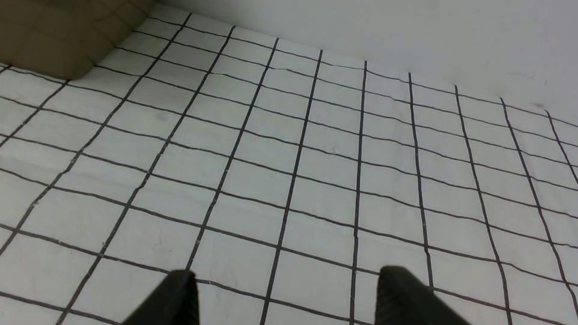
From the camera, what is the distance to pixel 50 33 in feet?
1.314

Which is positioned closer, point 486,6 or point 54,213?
point 54,213

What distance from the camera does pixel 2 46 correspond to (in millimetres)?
420

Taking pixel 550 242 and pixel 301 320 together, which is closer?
pixel 301 320

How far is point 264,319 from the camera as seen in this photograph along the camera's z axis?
29.2 centimetres

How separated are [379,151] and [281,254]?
15.7cm

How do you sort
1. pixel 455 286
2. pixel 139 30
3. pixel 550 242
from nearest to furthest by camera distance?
pixel 455 286 → pixel 550 242 → pixel 139 30

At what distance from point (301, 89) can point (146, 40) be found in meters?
0.157

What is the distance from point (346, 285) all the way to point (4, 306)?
7.24 inches

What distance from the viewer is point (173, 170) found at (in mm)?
374

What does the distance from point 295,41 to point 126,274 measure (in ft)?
1.201

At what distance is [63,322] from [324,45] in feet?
1.348

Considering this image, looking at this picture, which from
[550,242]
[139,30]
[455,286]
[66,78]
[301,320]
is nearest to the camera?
[301,320]

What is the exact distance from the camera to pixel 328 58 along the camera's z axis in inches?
22.65

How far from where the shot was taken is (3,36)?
16.19 inches

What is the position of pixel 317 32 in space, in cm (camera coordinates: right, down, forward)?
(3.0, -13.8, 58.2)

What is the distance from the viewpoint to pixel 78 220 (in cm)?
31.8

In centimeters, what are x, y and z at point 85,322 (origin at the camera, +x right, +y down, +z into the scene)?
(-10.1, 7.9, 26.7)

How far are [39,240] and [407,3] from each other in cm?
41.0

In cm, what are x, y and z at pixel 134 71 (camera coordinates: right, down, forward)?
(-13.4, -7.9, 47.0)

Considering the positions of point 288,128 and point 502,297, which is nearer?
point 502,297

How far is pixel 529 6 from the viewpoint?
20.85 inches

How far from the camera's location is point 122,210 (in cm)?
33.2
